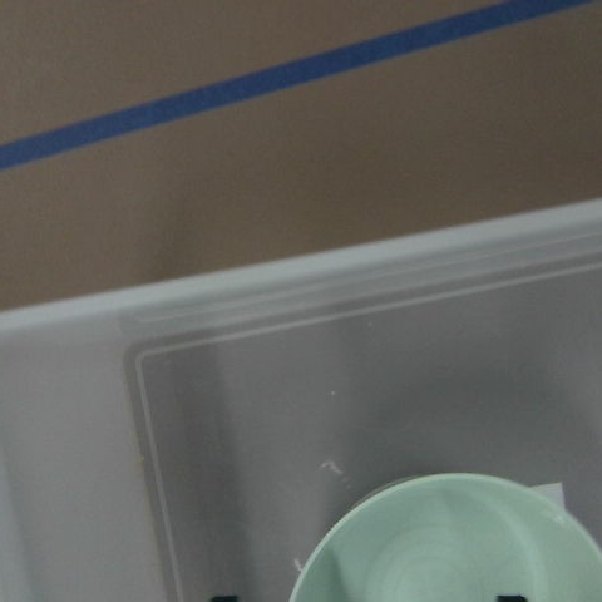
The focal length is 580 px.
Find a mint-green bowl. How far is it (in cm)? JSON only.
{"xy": [438, 538], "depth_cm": 24.5}
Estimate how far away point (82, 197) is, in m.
0.246
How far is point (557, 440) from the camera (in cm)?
24.8
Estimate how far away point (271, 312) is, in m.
0.247
